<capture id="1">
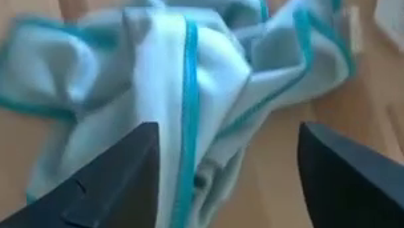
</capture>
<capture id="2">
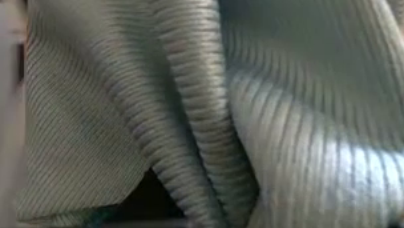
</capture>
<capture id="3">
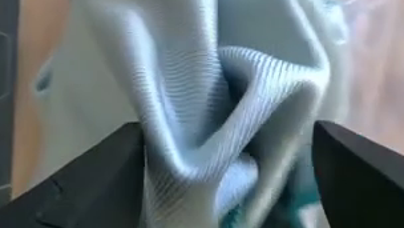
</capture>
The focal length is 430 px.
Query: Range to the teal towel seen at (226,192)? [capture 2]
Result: 7.3 centimeters.
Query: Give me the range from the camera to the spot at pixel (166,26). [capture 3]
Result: About 12.5 centimeters from the camera.
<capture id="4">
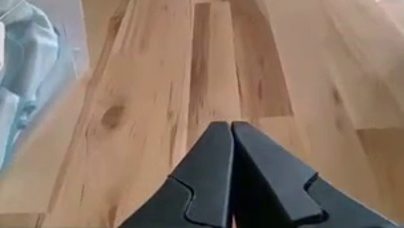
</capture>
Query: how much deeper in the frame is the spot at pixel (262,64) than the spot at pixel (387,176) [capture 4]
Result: Roughly 11.6 centimeters.
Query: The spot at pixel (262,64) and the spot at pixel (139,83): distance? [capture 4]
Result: Somewhere around 12.3 centimeters.
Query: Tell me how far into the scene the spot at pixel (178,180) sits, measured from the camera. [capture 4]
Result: Somewhere near 7.5 centimeters.
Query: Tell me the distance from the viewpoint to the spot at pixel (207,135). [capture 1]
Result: Depth: 18.6 centimeters.
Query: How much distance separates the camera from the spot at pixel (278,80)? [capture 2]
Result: Estimated at 7.7 centimeters.
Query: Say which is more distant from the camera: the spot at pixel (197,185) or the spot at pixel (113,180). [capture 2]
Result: The more distant is the spot at pixel (113,180).
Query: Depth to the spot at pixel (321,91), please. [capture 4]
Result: The camera is 39.0 centimeters from the spot at pixel (321,91).
